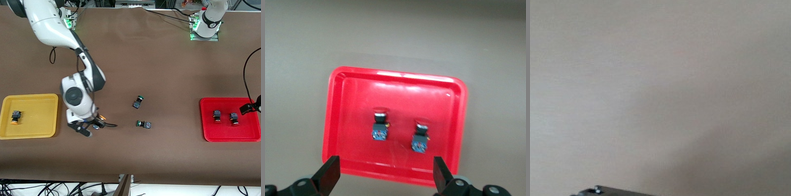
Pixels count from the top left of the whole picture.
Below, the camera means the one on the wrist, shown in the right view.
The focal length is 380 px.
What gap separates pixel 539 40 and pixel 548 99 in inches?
1.52

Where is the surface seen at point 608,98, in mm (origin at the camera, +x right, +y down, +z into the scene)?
(-34, 1, 244)

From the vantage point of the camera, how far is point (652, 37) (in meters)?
0.242

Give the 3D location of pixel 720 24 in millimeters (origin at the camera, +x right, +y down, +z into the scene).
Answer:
(37, -45, 240)

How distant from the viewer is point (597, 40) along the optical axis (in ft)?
0.801

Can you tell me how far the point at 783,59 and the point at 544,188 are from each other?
17.4cm

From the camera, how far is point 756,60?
0.785 ft

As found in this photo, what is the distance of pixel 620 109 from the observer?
0.244 m

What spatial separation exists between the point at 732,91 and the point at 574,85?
3.95 inches

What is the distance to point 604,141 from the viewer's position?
0.245 meters

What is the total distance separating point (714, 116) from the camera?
0.792 ft

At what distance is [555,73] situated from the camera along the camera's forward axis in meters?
0.246

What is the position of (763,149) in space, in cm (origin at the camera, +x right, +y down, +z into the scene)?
(6.4, 3.2, 24.0)

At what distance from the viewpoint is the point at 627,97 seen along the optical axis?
24.4 cm

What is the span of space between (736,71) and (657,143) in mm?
67

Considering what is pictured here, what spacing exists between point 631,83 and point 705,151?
0.064 metres

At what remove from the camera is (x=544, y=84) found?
246 millimetres

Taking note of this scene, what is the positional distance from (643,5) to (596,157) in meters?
0.102
